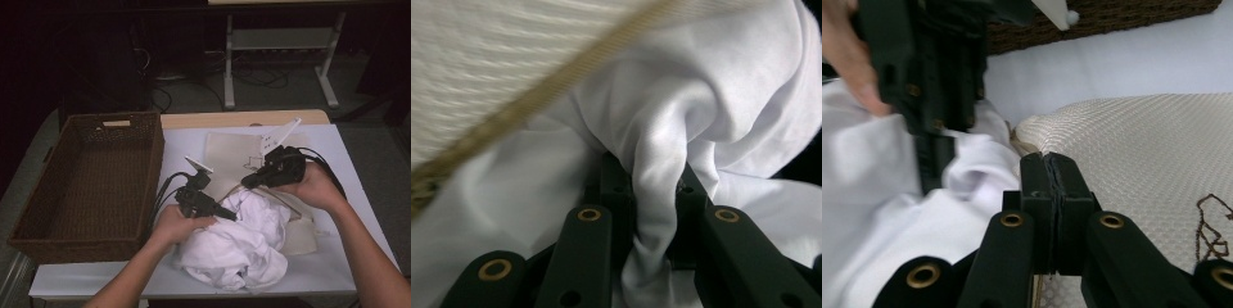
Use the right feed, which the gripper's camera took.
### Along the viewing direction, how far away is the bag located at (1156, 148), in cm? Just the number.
25.3

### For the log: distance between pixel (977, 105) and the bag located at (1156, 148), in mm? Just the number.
164

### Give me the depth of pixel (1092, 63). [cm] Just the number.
30.8

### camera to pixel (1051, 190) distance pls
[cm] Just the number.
8.3

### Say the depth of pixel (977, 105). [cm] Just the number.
19.6

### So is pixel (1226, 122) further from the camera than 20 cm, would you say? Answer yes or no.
Yes

